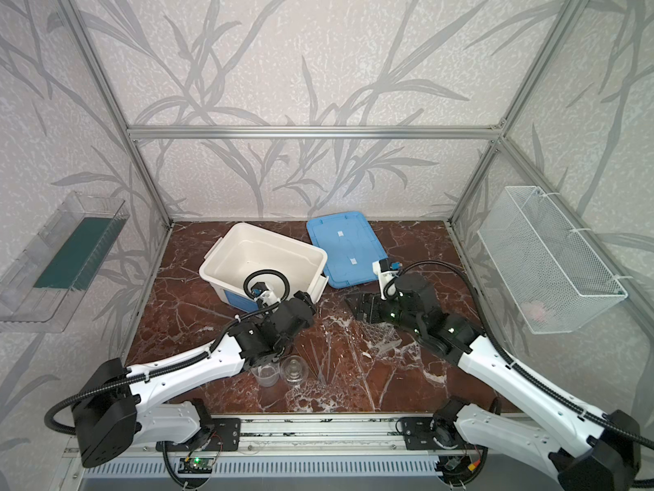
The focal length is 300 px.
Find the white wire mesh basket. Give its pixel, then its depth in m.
(561, 287), 0.630 m
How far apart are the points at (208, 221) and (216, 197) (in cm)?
11.4
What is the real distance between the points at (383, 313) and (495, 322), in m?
0.590
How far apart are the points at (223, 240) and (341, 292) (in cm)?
42.6
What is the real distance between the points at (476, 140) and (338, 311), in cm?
74.2
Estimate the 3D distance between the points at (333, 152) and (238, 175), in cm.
35.6
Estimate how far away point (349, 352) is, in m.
0.891
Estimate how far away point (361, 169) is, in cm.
110.8
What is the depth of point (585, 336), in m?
0.714
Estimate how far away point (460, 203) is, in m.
1.199
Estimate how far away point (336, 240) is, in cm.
116.9
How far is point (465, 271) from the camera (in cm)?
109.5
